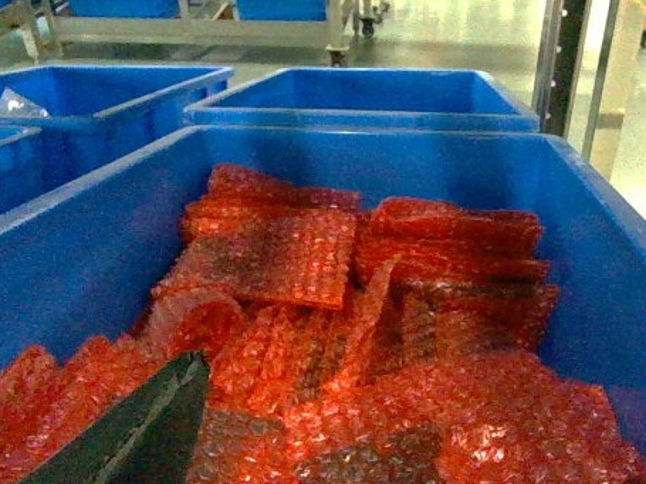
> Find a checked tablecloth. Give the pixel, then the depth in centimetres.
This image doesn't seem to have a checked tablecloth in it.
> Can you see the rack post? Reply YES or NO.
YES
> Could you figure out which of the spot at [428, 186] and the spot at [526, 426] is farther away?
The spot at [428, 186]
> What's the as-the-crow-flies distance from the spot at [112, 416] to the spot at [479, 246]? A rough figure will do.
39 centimeters
